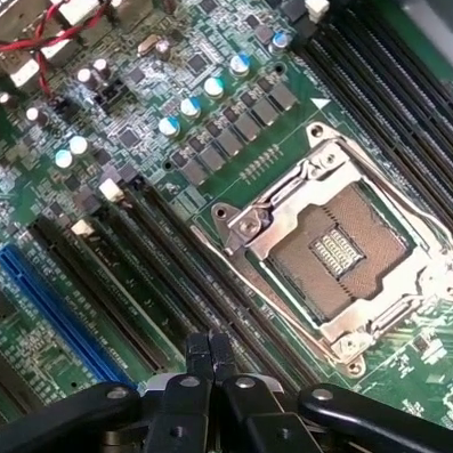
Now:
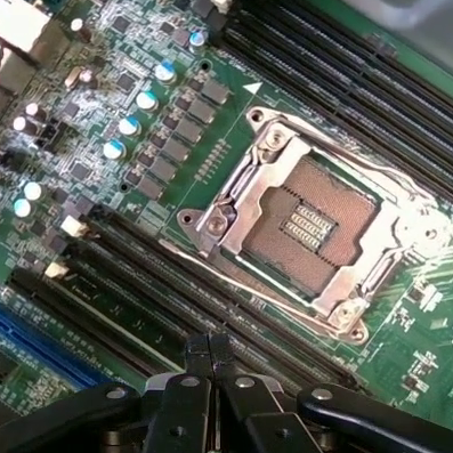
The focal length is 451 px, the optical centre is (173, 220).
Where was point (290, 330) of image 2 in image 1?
[291, 346]
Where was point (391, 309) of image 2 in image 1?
[394, 353]
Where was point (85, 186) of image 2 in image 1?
[129, 154]
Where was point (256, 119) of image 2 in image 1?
[314, 134]
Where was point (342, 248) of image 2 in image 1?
[364, 281]
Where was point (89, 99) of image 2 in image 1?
[157, 70]
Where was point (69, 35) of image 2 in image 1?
[154, 2]
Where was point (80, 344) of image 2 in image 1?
[83, 306]
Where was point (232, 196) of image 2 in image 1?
[271, 203]
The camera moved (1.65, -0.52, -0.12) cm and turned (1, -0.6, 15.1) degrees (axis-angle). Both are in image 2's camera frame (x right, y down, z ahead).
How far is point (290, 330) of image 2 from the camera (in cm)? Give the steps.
Same point in image 1: (291, 346)
Lens distortion: small
Without the rotation = (291, 346) rotated by (-1, 0.6, -15.1) degrees = (327, 319)
Shift in x = 327 - 290 = 37 px
Pixels from centre = 327 - 173 = 154 px
Depth = (focal length · move right - pixels from centre · move ahead) / shift = (451 · 1.65 - 154 · (-0.12)) / 37 = (744.15 - (-18.48)) / 37 = 762.63 / 37 = 20.6 cm
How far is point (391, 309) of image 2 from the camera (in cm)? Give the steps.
Same point in image 1: (394, 353)
Lens distortion: small
Without the rotation = (394, 353) rotated by (-1, 0.6, -15.1) degrees = (429, 299)
Shift in x = 429 - 391 = 38 px
Pixels from centre = 429 - 173 = 256 px
Depth = (focal length · move right - pixels from centre · move ahead) / shift = (451 · 1.65 - 256 · (-0.12)) / 38 = (744.15 - (-30.72)) / 38 = 774.87 / 38 = 20.4 cm
